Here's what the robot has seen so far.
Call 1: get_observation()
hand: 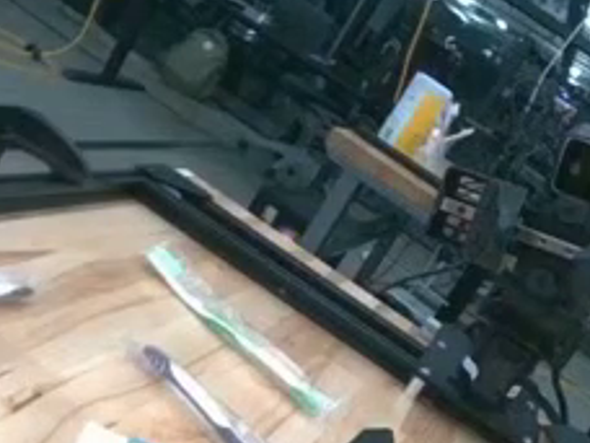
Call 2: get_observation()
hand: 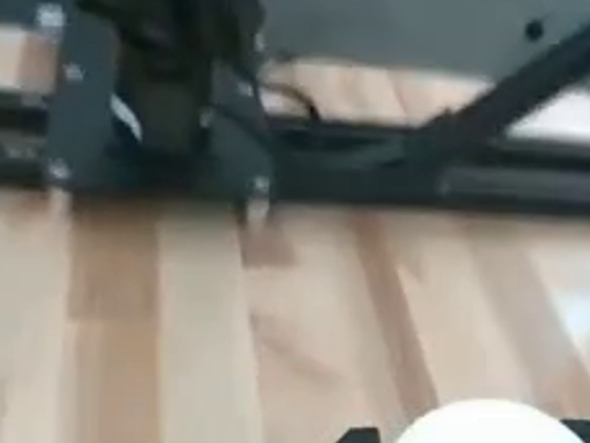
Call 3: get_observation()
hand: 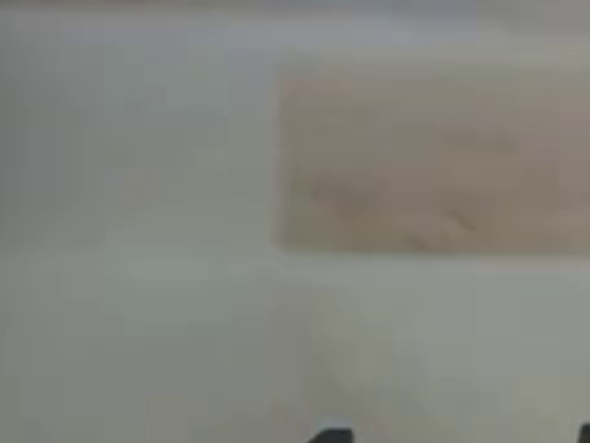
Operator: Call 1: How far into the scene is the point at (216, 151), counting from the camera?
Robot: The camera is 4.79 m from the point at (216, 151).
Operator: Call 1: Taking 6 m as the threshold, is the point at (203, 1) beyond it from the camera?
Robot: No.
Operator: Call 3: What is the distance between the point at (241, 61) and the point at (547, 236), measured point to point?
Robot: Straight line: 0.07 m.
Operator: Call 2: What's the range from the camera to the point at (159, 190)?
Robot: 0.47 m.
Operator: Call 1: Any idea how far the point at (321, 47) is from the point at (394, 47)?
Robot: I'd say 0.39 m.
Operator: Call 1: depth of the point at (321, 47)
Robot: 4.63 m, roughly.
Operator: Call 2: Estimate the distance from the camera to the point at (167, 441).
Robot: Somewhere near 0.36 m.
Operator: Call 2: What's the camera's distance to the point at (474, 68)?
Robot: It's about 2.66 m away.
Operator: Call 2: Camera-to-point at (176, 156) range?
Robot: Roughly 0.48 m.
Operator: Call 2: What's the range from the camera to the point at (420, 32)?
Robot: Close to 2.81 m.
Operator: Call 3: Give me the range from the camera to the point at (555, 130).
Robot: Looks like 0.17 m.
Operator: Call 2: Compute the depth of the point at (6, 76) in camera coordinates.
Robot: Roughly 0.58 m from the viewpoint.
